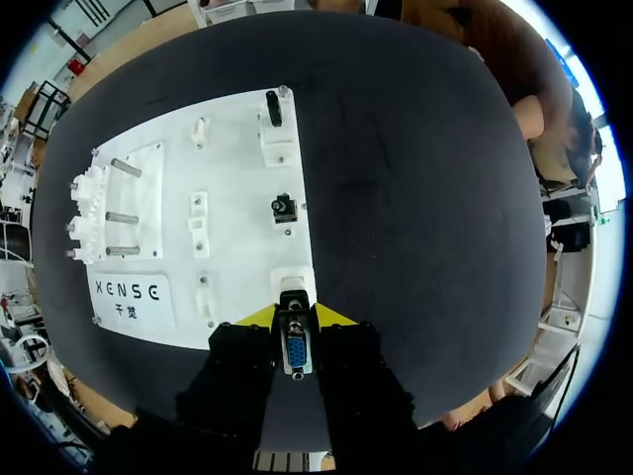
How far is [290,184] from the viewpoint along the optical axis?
172 millimetres

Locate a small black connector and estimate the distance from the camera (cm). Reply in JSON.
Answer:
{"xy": [285, 209], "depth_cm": 15.3}

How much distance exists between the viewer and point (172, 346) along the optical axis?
0.535 ft

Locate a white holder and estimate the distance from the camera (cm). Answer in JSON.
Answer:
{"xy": [276, 143], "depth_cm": 15.5}

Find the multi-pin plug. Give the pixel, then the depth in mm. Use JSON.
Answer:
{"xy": [295, 347], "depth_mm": 93}

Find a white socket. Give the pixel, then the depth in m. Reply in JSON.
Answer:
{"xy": [293, 282], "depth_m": 0.133}

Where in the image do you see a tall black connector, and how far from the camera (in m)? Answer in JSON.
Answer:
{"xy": [272, 108], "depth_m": 0.133}

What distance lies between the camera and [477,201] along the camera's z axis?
0.187 meters

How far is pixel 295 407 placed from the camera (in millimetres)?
167

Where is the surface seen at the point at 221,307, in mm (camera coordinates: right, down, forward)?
(-73, 67, 165)

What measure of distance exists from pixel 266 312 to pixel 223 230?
9.7 cm

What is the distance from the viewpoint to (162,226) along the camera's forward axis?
6.58 inches

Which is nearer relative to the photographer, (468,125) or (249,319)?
(249,319)

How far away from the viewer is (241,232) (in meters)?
0.169

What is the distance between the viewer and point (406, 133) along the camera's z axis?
0.189m

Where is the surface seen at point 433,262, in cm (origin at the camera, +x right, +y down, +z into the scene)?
(13.0, 3.2, 18.1)

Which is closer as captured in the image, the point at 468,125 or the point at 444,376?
the point at 444,376

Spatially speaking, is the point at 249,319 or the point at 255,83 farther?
the point at 255,83

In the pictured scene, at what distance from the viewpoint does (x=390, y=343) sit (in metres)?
0.175

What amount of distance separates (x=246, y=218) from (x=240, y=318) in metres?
0.087

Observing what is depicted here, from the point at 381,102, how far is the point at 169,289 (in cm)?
29.3

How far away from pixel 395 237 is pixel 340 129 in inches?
4.58
